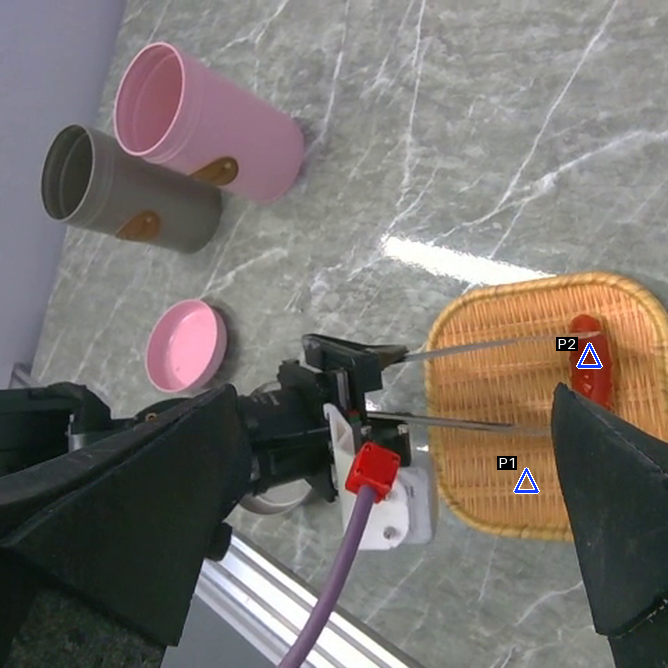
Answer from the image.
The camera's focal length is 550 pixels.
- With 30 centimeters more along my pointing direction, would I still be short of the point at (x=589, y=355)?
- Nope
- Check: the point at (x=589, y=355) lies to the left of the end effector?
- Nope
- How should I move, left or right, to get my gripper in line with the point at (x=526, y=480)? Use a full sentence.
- To center on the point at (x=526, y=480), the arm must translate right.
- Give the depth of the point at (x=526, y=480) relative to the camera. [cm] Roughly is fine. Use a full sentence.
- Measured from the camera, the point at (x=526, y=480) is 43 centimeters away.
